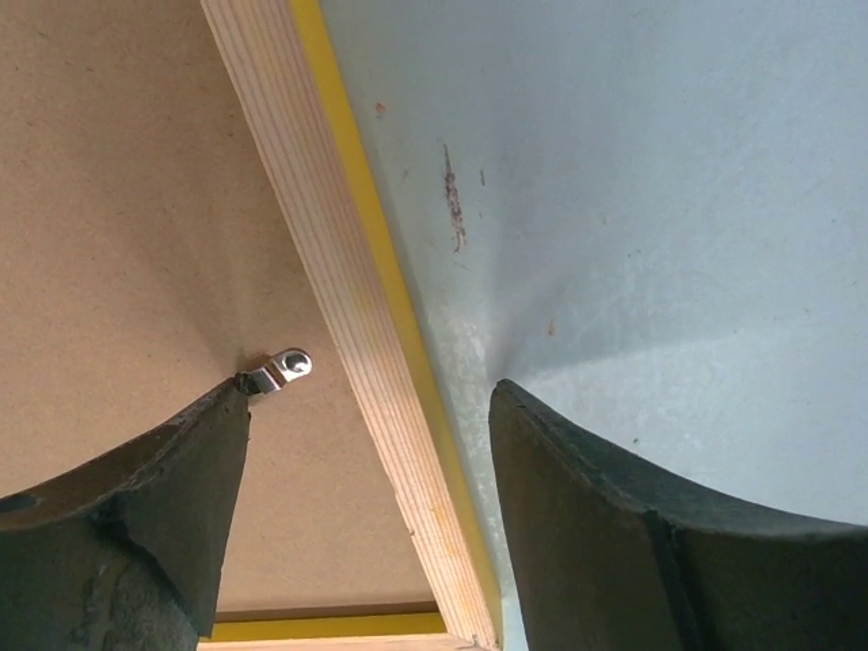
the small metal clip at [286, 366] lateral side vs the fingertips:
Left.
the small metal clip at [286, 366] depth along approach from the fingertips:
1 centimetre.
